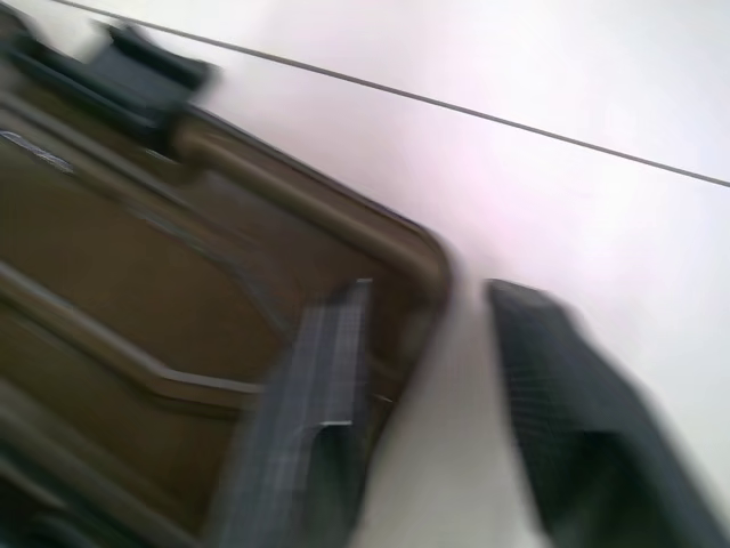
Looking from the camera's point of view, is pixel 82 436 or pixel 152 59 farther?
pixel 152 59

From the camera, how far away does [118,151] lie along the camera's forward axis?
0.108 metres

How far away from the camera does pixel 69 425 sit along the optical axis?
8.5 cm

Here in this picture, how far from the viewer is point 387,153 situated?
0.401 feet

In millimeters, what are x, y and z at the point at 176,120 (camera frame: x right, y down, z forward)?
(-43, -36, 106)

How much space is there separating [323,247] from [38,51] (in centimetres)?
8.6

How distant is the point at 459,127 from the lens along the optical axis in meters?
0.125

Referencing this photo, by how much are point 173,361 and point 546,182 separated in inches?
4.02

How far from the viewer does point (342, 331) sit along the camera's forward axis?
72 millimetres

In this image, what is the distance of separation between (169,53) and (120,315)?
0.074m

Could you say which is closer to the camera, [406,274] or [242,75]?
[406,274]

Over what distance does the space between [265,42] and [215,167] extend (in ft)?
0.166

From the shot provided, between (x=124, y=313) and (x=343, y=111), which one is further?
(x=343, y=111)

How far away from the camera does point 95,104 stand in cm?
10.6

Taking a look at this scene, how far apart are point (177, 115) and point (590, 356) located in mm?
101

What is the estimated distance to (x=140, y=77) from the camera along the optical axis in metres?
0.113

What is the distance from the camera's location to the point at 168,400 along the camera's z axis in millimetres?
87

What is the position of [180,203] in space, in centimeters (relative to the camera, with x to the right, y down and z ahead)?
(-4.2, -1.6, 10.6)

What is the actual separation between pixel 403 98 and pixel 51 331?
10.4cm

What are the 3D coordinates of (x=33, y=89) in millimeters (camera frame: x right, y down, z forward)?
(-84, -47, 115)

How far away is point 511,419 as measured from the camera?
78 millimetres
